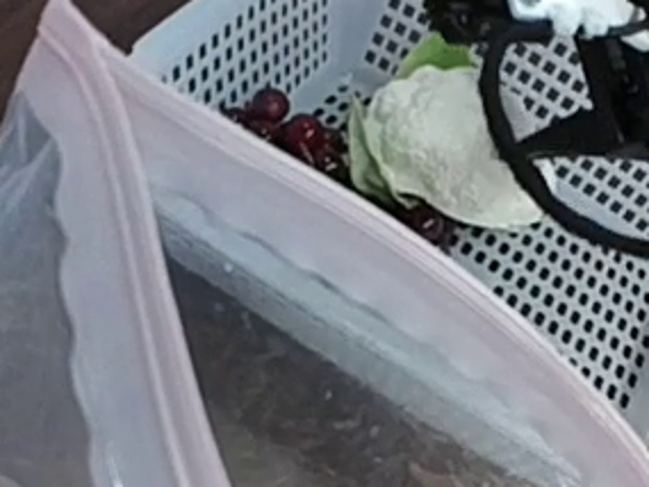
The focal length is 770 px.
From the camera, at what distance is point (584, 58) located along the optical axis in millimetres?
305

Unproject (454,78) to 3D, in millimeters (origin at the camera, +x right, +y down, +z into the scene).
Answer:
(68, -89, 403)

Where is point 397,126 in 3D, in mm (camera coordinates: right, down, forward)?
(37, -60, 389)

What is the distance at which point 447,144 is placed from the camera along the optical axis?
15.02 inches

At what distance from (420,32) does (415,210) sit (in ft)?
0.463

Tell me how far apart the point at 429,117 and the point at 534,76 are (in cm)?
10.7

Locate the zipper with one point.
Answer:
[149, 271]

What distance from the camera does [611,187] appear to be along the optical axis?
18.22 inches

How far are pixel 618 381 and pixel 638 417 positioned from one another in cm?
2.6

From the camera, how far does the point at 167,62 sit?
0.348 m

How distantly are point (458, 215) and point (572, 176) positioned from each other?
0.120 m

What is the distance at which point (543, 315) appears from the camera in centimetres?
42.4

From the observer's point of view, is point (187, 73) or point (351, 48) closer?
point (187, 73)

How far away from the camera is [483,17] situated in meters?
0.265

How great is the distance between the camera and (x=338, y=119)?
0.479m

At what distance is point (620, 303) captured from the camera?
17.39 inches

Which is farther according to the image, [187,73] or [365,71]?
[365,71]
